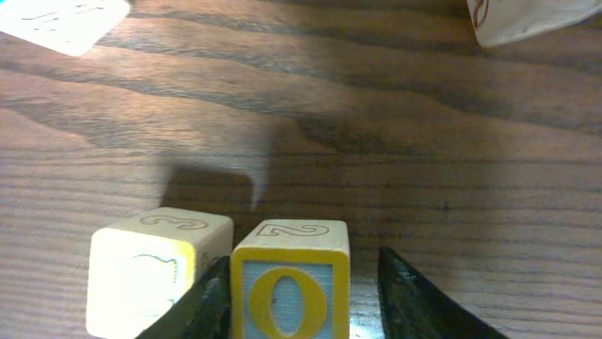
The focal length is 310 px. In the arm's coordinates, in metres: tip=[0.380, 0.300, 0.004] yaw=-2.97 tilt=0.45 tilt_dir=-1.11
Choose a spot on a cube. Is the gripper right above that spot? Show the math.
Cube: at (289, 265)
Spot straight below the gripper: (297, 280)
Error right in the picture ≈ 0.001 m
Error up in the picture ≈ 0.011 m
Picture right, in the arm's axes = (cos(yaw), sin(yaw)) = (cos(-2.97), sin(-2.97)) = (-0.985, -0.171)
Picture up, in the arm's axes = (-sin(yaw), cos(yaw)) = (0.171, -0.985)
Move = error right × picture right + error up × picture up = 0.001 × (-0.985, -0.171) + 0.011 × (0.171, -0.985) = (0.001, -0.011) m
Goal = tip + move = (0.380, 0.300) + (0.001, -0.011) = (0.381, 0.289) m
Distance to move = √(0.001² + (-0.011)²) = 0.011 m
Lined up (within 0.02 m)? 0.011 < 0.02, so yes
